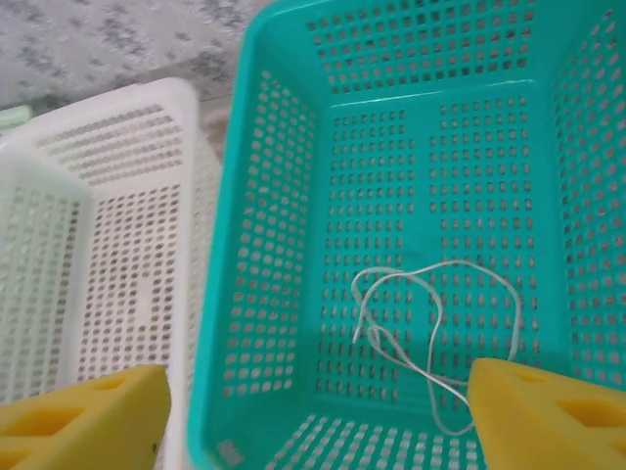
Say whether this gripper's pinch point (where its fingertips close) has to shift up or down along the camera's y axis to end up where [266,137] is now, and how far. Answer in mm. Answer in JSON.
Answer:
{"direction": "up", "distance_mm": 113}

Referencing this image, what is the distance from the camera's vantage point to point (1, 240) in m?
0.373

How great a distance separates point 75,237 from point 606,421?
0.485 metres

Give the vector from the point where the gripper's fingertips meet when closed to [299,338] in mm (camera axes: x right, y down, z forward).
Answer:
(-13, 52, 233)

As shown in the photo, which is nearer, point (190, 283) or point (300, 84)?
point (190, 283)

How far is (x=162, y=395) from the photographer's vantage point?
91 mm

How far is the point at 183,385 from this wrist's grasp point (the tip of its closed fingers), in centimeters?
18.8

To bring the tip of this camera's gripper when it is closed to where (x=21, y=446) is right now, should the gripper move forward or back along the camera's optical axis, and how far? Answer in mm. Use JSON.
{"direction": "back", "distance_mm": 34}

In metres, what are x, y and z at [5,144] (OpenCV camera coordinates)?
(-0.313, -0.092, 0.383)

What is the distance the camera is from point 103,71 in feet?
1.400

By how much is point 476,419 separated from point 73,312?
1.494ft

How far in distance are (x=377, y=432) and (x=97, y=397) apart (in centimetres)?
24.0

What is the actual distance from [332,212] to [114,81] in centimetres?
30.9

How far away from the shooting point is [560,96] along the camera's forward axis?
28.5 cm

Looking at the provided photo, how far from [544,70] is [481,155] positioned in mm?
80

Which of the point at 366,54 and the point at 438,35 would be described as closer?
the point at 438,35

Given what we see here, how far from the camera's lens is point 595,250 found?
233mm

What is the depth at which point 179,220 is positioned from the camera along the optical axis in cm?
28.2

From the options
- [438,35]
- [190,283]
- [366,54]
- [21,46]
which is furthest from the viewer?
[21,46]

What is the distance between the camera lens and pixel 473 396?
0.092m

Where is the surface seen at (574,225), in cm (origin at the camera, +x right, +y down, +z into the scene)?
(17.8, -0.7, 25.9)

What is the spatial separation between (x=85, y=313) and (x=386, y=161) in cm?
36.5

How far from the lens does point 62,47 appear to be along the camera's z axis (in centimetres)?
39.1

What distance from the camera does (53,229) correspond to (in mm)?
410

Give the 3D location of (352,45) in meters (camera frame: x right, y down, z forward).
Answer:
(0.032, -0.158, 0.317)

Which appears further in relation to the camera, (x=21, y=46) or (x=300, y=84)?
(x=21, y=46)

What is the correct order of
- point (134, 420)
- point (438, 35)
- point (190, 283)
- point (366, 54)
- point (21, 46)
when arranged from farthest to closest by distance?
1. point (21, 46)
2. point (366, 54)
3. point (438, 35)
4. point (190, 283)
5. point (134, 420)
